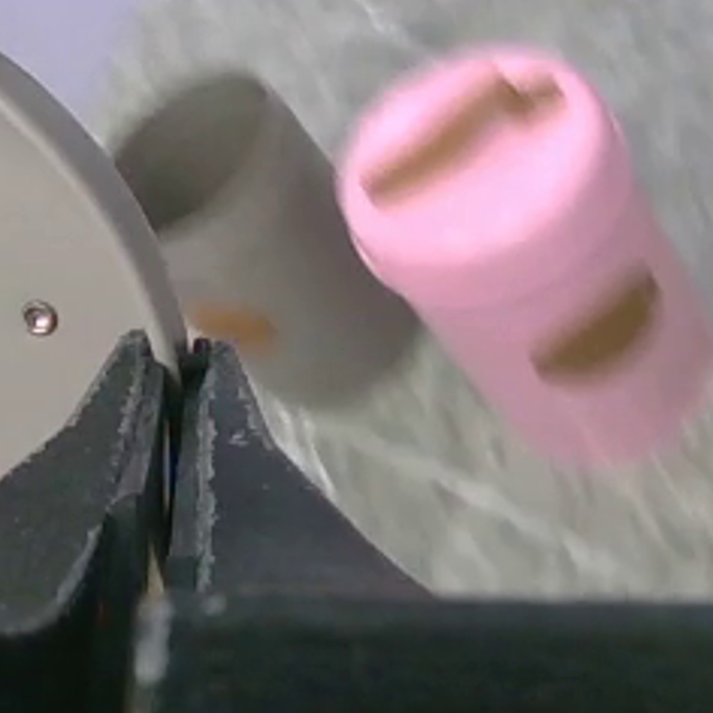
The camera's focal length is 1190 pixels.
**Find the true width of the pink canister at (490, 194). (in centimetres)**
about 9.5 centimetres

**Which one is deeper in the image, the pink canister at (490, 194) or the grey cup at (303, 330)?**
the grey cup

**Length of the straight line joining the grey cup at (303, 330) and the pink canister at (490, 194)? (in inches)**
about 6.6 inches

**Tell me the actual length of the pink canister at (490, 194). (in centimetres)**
about 18.9 centimetres

